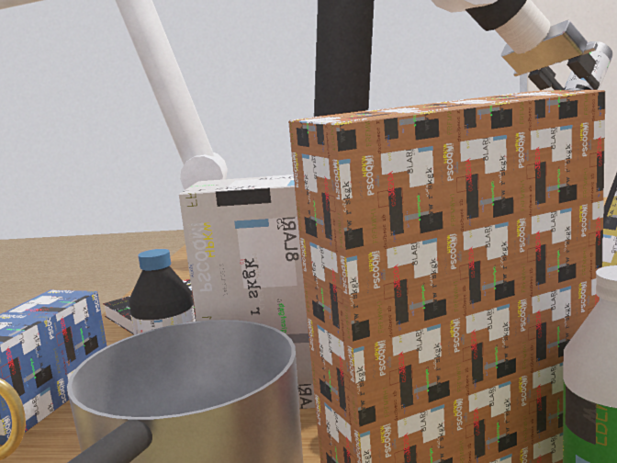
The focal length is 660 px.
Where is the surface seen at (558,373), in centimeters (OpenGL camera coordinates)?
(16.8, -9.6, -44.2)

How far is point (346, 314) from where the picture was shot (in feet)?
1.201

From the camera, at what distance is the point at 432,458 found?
0.406 metres

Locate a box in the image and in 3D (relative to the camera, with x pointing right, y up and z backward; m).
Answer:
(29, 355), at (-0.260, -0.116, -0.622)

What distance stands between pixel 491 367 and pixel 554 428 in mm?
80

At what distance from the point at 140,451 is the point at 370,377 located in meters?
0.155

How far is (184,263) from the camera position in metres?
1.140

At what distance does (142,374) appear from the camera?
57.6 cm

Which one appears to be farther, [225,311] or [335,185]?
[225,311]

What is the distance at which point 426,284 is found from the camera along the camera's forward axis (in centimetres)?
38.0

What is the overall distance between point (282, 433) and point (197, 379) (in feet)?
0.484

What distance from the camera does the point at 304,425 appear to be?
582 millimetres

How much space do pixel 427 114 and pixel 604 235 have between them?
52.4 cm

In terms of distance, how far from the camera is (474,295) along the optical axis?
0.397 m

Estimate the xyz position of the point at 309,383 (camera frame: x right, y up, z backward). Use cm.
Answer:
(0.1, -13.9, -60.4)

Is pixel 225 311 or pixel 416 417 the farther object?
pixel 225 311

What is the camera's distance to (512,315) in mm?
414
